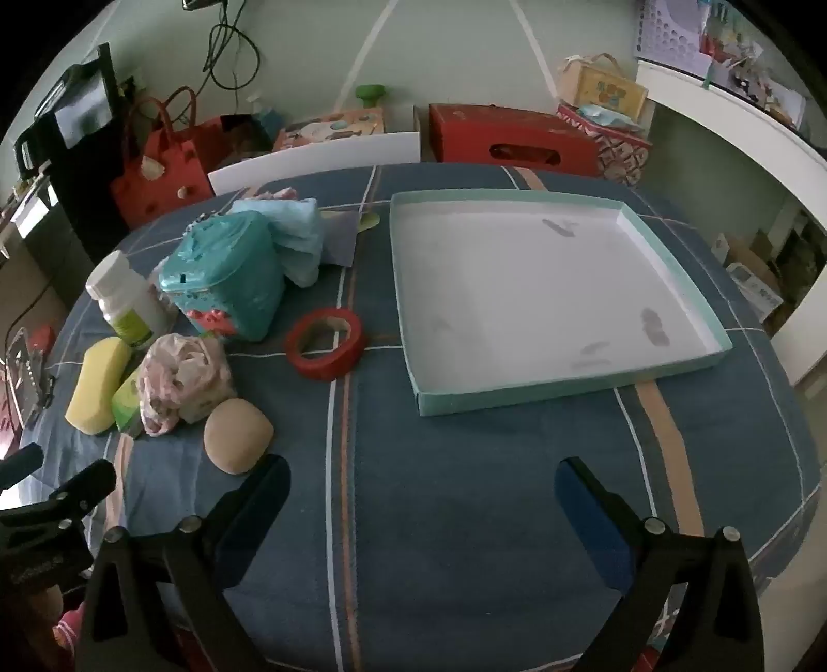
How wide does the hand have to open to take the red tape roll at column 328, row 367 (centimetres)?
Approx. 5.6 cm.

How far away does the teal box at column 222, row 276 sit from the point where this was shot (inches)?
Approx. 6.8 in.

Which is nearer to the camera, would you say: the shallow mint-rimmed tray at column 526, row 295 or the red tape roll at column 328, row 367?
The red tape roll.

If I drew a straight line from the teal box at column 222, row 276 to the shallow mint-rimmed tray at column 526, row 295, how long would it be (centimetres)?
Approx. 22.9 cm.

